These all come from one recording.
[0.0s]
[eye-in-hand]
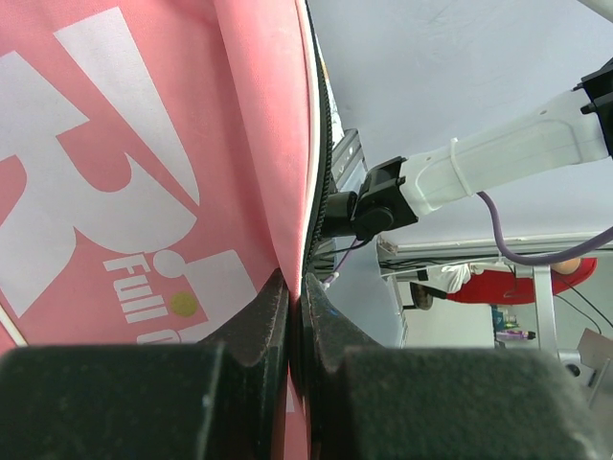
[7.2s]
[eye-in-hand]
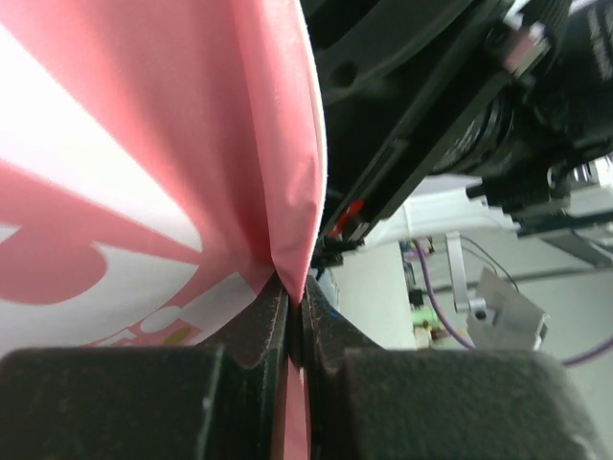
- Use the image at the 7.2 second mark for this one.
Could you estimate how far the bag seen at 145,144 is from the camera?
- Approx. 4.9 inches
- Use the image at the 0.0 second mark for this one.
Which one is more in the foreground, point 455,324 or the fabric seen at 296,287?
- The fabric seen at 296,287
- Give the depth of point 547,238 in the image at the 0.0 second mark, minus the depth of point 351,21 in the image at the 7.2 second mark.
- 23.9 inches
